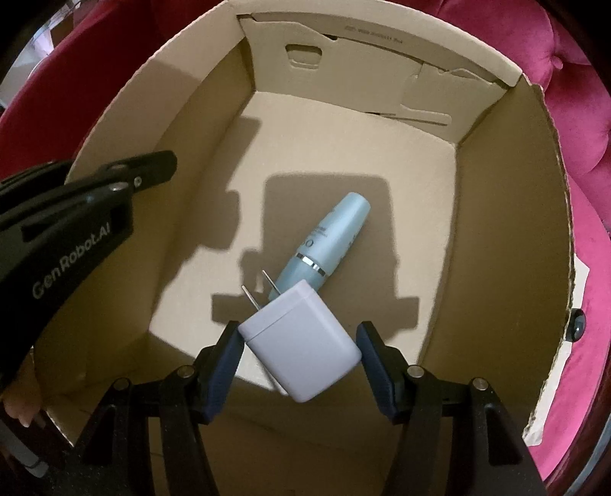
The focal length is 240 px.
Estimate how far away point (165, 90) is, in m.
0.089
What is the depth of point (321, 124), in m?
0.176
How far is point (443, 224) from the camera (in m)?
0.158
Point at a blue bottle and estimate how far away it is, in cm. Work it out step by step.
Pixel: (328, 240)
Endpoints: (309, 234), (342, 259)
Size in the image = √((342 - 309)² + (259 - 234)²) = 41 px
Real size ≈ 2.5 cm
Depth = focal length × real size / size in the image = 240 × 2.5 / 41 = 14.6 cm
